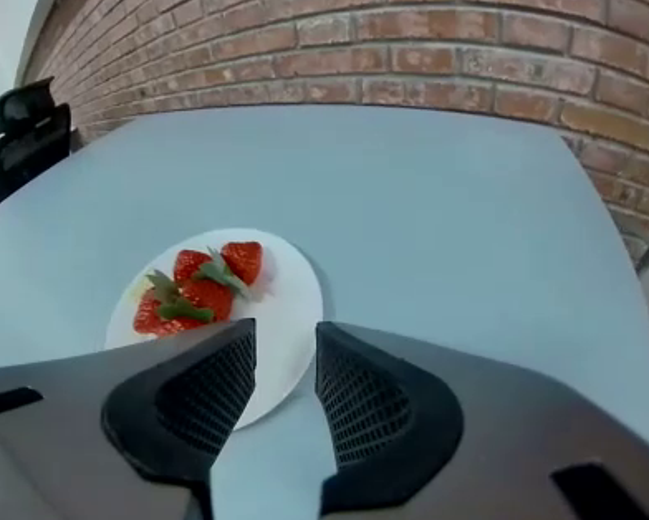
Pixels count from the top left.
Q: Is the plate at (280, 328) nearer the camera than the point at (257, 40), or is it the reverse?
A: the plate at (280, 328)
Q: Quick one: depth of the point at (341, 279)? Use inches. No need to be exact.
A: 7 in
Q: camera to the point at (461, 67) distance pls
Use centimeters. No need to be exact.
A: 30 cm
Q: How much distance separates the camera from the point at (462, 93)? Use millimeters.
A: 334 mm
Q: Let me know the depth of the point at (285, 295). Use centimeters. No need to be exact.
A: 17 cm
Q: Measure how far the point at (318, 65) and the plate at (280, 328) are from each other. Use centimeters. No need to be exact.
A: 47 cm
